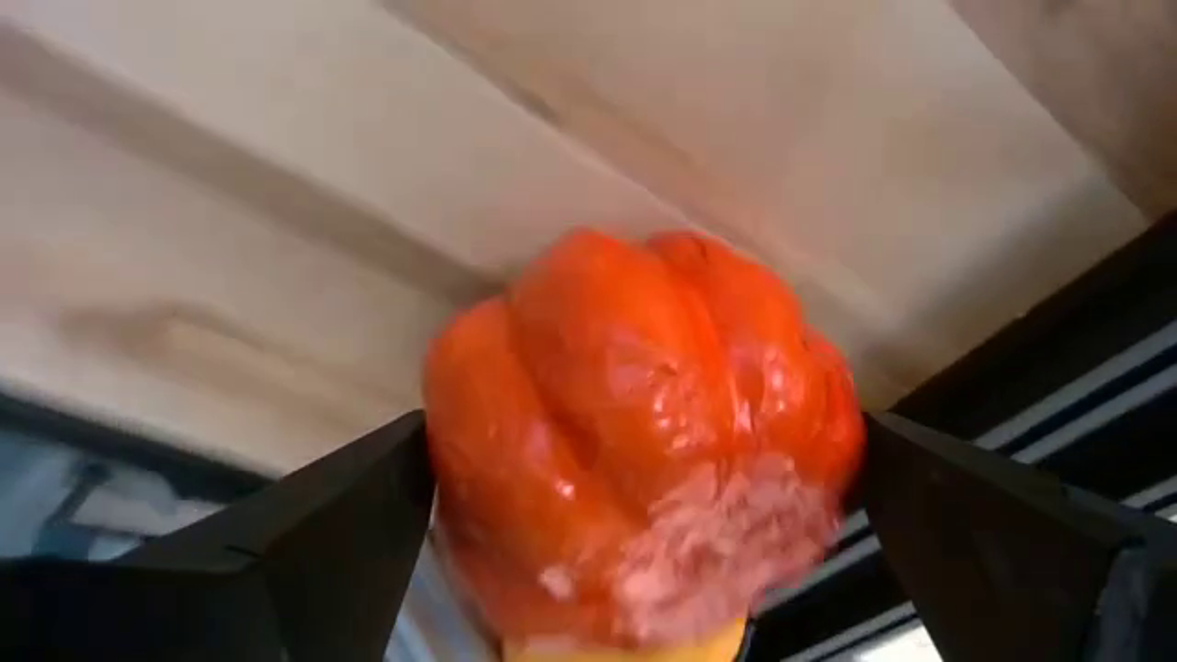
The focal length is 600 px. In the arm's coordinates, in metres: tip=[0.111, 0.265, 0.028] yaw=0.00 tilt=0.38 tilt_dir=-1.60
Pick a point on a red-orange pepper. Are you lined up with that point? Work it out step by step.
Red-orange pepper: pixel (642, 458)
Spot straight below the gripper: (657, 435)
Gap right in the picture ~ -0.004 m
Gap up in the picture ~ 0.021 m, ignoring height (the point only appears below the landing spot because of the viewpoint)
Picture right, in the arm's axes = (cos(yaw), sin(yaw)) = (cos(0.00), sin(0.00)) = (1.000, 0.000)
Picture up, in the arm's axes = (-sin(yaw), cos(yaw)) = (0.000, 1.000)
Move = gap right * picture right + gap up * picture up = -0.004 * (1.000, 0.000) + 0.021 * (0.000, 1.000) = (-0.004, 0.021) m
New position = tip + move = (0.111, 0.265) + (-0.004, 0.021) = (0.107, 0.286) m
Length of the move = sqrt((-0.004)**2 + 0.021**2) = 0.021 m
Lined up (within 0.02 m)? 0.021 >= 0.02, so no
